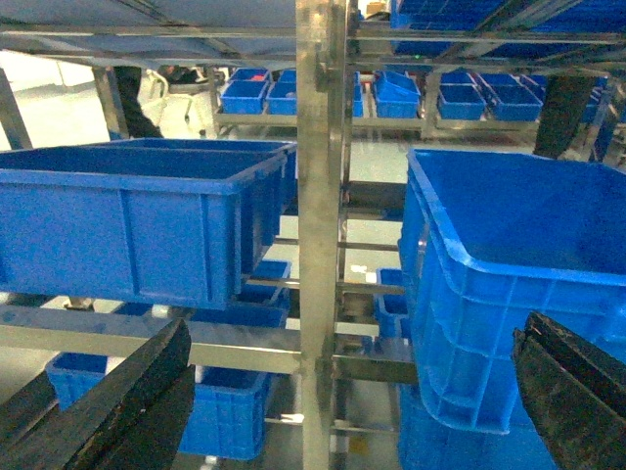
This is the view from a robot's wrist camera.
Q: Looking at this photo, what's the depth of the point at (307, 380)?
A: 19.1 in
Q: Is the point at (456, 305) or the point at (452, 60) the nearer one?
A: the point at (456, 305)
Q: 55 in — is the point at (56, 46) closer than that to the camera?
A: yes
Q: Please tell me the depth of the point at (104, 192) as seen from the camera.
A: 18.9 in
